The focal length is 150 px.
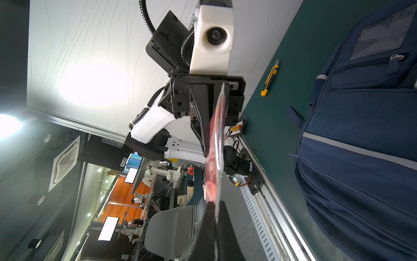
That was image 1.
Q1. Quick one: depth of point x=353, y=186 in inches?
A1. Roughly 9.3 inches.

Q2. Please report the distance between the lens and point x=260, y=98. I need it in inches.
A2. Roughly 27.5 inches.

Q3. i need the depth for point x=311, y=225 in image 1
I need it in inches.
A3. Roughly 12.9 inches.

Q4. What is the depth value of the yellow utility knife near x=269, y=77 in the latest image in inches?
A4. Roughly 26.0 inches.

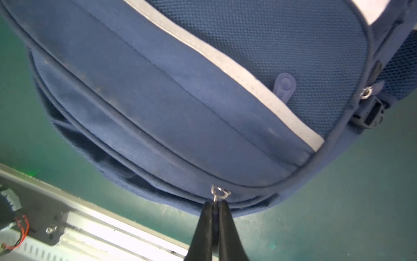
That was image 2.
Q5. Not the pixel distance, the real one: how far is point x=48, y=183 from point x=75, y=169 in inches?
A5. Roughly 2.3 inches.

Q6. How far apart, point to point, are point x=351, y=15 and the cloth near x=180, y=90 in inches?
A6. Roughly 5.1 inches.

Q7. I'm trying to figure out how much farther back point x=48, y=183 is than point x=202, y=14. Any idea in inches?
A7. Roughly 6.3 inches.

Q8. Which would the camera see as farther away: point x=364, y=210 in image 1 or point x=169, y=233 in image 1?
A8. Point x=169, y=233 in image 1.

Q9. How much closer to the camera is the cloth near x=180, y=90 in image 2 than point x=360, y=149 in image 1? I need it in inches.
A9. 5.4 inches.

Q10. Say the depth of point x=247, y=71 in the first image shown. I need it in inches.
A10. Roughly 29.8 inches.

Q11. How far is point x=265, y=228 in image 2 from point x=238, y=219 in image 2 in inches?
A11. Roughly 1.7 inches.

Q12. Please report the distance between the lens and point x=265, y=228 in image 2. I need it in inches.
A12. Roughly 9.1 inches.

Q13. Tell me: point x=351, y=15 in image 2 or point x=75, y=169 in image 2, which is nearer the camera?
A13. Point x=351, y=15 in image 2.

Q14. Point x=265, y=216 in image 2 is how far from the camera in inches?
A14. Roughly 9.0 inches.

